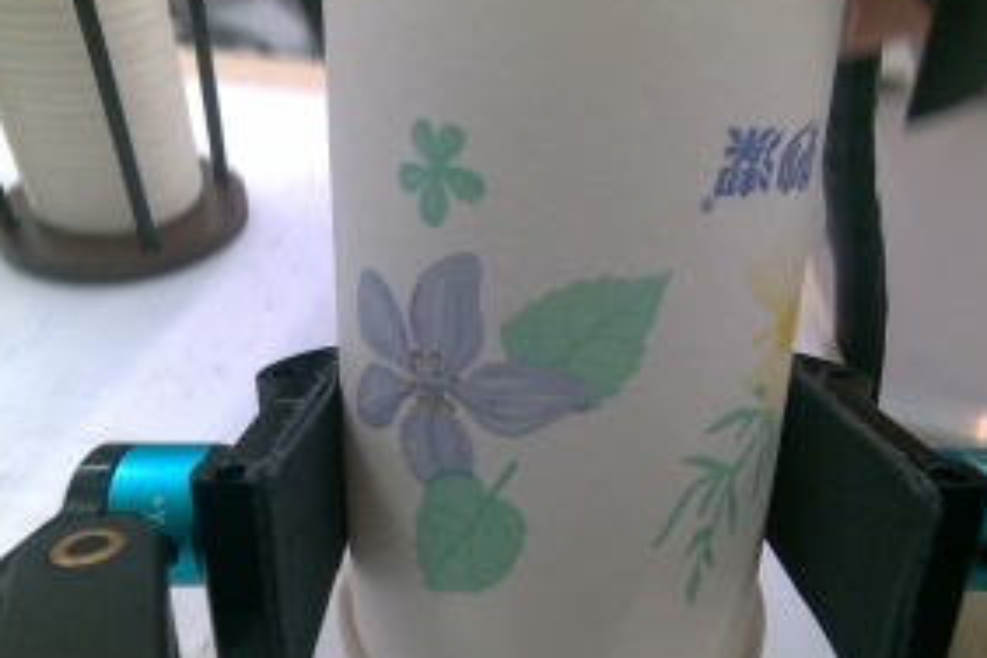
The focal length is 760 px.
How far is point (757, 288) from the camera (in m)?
0.077
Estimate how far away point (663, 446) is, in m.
0.079
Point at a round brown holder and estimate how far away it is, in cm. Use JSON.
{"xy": [68, 257], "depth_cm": 30.5}
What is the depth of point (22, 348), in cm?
27.7
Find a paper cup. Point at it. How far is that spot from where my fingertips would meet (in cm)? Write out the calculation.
Where the fingertips would meet: at (551, 445), depth ≈ 11.4 cm
Paper cup: at (582, 113), depth ≈ 6.6 cm
Ahead = object depth - fingertip depth = 6.6 - 11.4 = -4.8 cm
Right of the fingertips ≈ -0.1 cm
Down from the fingertips ≈ -3.2 cm
Total distance = √(ahead² + right² + down²) = √((-4.8)² + (-0.1)² + (-3.2)²) = 5.8 cm
